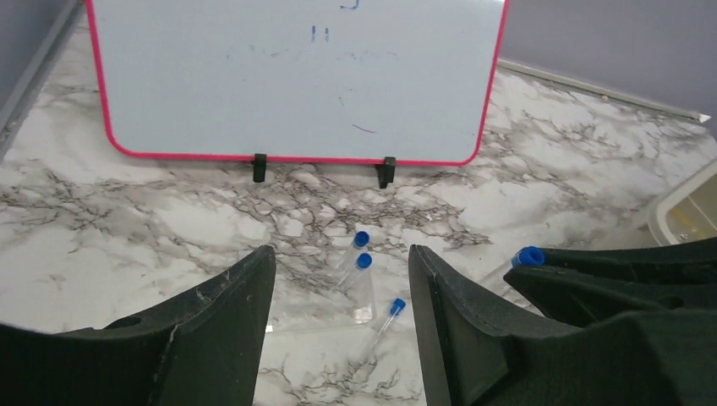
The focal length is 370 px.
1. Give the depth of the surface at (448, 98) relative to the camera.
17.1in
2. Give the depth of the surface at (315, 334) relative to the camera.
14.6in
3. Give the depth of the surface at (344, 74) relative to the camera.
15.6in
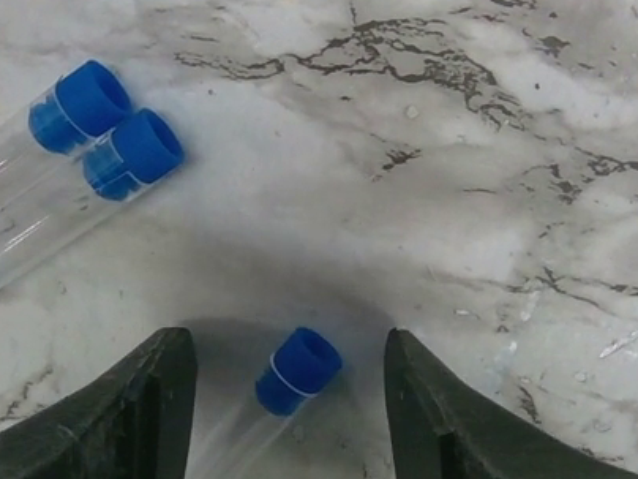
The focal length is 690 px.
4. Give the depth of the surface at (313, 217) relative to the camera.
5.7in
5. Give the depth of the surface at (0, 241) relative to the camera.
5.7in
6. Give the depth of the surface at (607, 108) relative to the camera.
5.3in
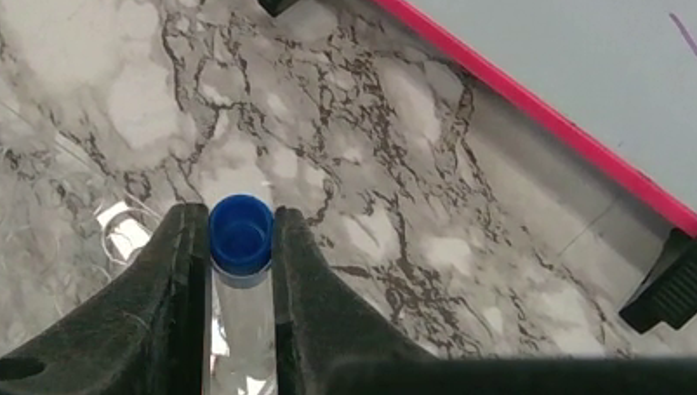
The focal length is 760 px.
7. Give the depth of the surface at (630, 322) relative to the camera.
9.2in
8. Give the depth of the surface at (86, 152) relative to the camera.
9.4in
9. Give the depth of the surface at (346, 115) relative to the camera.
10.0in
